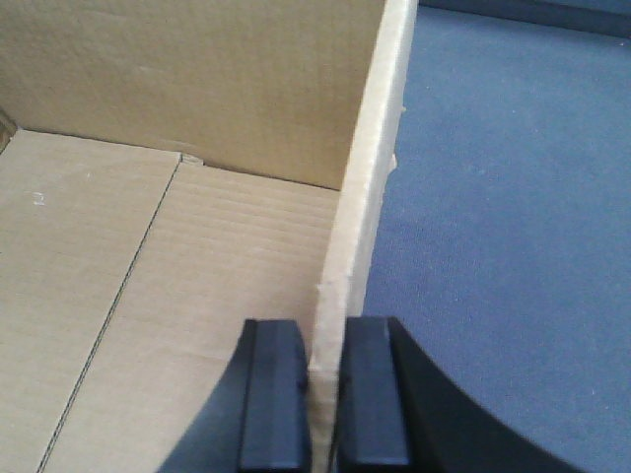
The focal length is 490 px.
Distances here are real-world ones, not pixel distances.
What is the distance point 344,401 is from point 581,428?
46.7cm

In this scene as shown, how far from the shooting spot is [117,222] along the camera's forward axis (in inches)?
13.63

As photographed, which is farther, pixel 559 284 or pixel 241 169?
pixel 559 284

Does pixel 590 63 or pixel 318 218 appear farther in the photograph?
pixel 590 63

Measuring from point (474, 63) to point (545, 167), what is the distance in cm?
22.5

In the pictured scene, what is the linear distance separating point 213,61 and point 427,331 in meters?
0.356

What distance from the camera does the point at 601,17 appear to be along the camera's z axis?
0.765 metres

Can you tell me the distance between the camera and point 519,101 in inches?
28.36

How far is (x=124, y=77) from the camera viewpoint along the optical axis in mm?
300

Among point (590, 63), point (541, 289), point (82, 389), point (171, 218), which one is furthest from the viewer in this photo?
point (590, 63)

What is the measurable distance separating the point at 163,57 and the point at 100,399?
7.89 inches

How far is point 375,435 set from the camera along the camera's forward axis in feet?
0.236

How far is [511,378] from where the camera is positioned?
47.6cm

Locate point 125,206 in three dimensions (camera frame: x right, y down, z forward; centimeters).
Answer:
(-13.5, -1.1, 35.2)

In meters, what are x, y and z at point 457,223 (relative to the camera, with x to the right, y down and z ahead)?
(0.173, 0.002, 0.586)

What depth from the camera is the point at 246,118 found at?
0.306m

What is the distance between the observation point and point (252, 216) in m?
0.344

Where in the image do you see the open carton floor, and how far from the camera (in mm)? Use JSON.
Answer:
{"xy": [148, 296], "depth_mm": 317}
